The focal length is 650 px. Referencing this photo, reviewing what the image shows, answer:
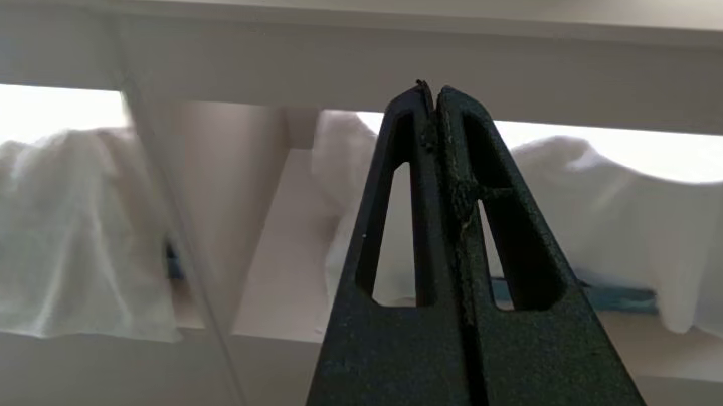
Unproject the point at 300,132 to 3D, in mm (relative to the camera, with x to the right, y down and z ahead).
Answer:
(-98, -115, 1052)

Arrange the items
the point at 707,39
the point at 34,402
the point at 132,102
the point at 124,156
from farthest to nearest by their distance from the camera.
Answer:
the point at 34,402
the point at 124,156
the point at 132,102
the point at 707,39

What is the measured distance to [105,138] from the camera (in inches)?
31.01

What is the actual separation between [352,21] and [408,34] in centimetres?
4.2

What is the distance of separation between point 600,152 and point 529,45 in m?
0.274

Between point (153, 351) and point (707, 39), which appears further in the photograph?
point (153, 351)

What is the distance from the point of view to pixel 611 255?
30.58 inches

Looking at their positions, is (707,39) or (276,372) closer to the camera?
(707,39)

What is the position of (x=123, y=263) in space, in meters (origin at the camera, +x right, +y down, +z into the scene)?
(-0.298, 0.075, 0.837)

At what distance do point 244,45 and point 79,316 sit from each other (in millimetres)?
533

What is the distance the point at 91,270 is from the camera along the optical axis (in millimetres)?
844

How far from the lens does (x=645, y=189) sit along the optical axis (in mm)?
689

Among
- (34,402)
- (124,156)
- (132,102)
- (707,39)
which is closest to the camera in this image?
(707,39)

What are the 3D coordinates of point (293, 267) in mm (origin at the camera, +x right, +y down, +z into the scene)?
(-93, 87, 914)

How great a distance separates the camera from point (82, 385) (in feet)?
3.381

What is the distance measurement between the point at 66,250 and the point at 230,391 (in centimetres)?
31.0

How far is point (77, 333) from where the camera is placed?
0.901 metres

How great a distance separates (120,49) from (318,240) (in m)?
0.471

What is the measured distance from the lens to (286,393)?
95.9 centimetres

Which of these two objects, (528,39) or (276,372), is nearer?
(528,39)

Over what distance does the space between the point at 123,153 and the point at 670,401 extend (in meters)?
0.747

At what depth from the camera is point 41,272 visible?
86.6 cm

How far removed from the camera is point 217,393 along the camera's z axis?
3.244 ft
